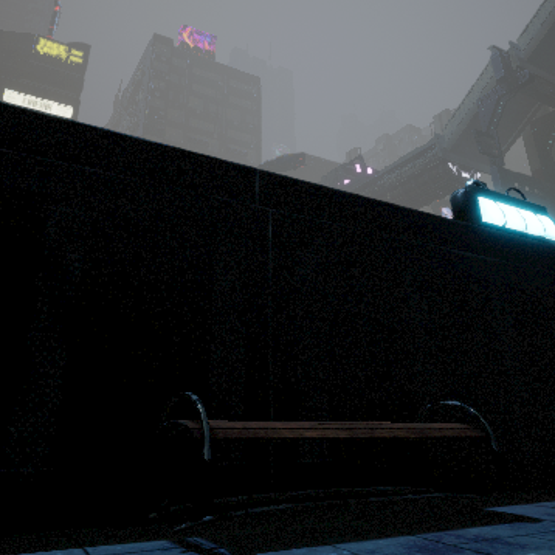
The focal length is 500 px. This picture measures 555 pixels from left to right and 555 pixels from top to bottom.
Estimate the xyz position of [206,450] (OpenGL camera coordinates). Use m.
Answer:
(-0.26, -0.59, -1.93)

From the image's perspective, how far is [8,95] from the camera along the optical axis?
52.2 meters

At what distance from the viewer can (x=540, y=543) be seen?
2.18 metres

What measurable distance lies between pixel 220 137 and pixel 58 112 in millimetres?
21865

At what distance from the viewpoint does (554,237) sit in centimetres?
495

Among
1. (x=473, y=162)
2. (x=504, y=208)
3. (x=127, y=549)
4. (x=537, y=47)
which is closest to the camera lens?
(x=127, y=549)

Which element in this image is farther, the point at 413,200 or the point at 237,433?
the point at 413,200

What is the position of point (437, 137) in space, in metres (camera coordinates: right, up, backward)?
(10.98, 9.94, -33.37)

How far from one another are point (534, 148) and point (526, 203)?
33638 mm

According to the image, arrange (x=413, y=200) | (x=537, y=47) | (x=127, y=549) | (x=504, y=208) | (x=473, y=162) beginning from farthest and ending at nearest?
(x=413, y=200) > (x=473, y=162) > (x=537, y=47) > (x=504, y=208) > (x=127, y=549)

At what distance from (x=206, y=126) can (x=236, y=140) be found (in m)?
4.65

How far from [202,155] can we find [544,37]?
32606mm

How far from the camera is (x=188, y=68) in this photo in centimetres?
6709

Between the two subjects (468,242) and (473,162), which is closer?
(468,242)

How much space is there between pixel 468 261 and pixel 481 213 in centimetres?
77

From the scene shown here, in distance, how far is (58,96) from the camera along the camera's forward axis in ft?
182

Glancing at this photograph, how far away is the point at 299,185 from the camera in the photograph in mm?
3487

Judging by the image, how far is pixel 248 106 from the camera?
71.4 meters

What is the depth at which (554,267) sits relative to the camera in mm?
4884

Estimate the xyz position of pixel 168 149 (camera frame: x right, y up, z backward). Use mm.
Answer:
(-690, 827, -2992)

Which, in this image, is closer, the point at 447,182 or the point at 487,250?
the point at 487,250

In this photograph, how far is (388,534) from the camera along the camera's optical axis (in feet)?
7.59

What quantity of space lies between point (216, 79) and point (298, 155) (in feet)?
111
